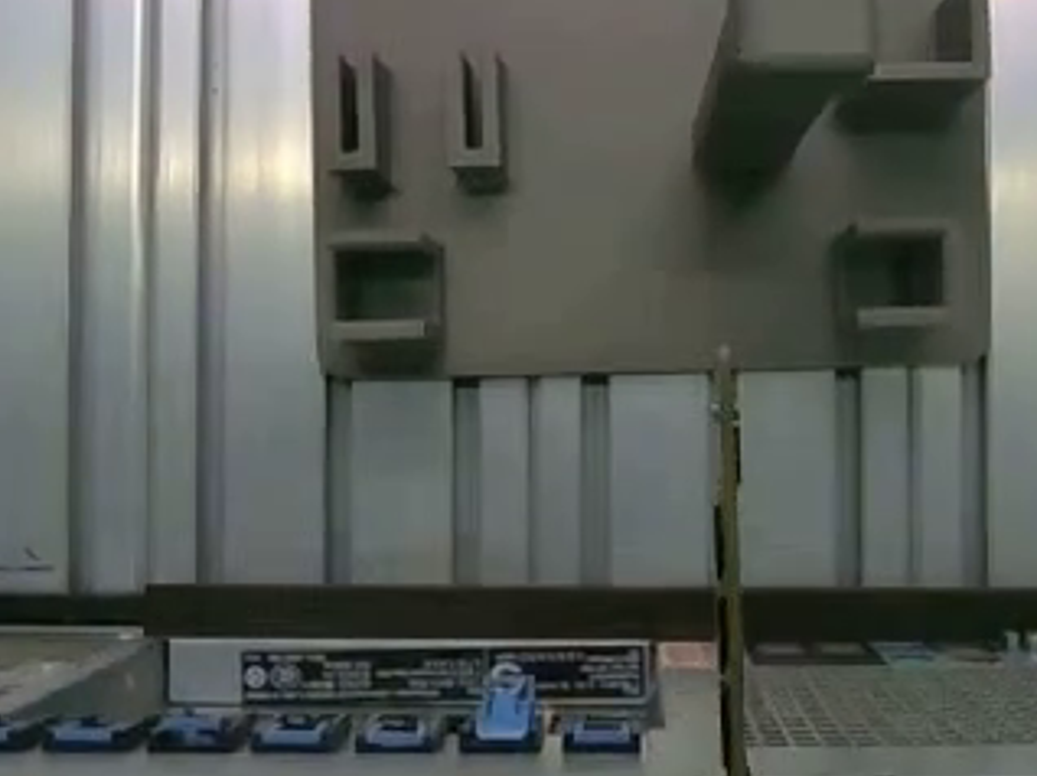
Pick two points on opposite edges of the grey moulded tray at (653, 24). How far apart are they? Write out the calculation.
Real size ~ 20.1 cm
Edges: (314, 23), (986, 5)
Size in pixels = sqrt((986 - 314)**2 + (23 - 5)**2) = 672 px
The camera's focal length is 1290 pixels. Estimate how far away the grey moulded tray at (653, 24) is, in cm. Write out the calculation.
Distance from the camera = focal length * real size / size in pixels = 1290 * 20.1 / 672 = 38.6 cm
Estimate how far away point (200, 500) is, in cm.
39.8
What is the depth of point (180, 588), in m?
0.381
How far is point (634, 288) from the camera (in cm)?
39.7
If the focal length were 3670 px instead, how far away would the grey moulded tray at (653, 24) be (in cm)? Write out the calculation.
Distance from the camera = focal length * real size / size in pixels = 3670 * 20.1 / 672 = 109.8 cm
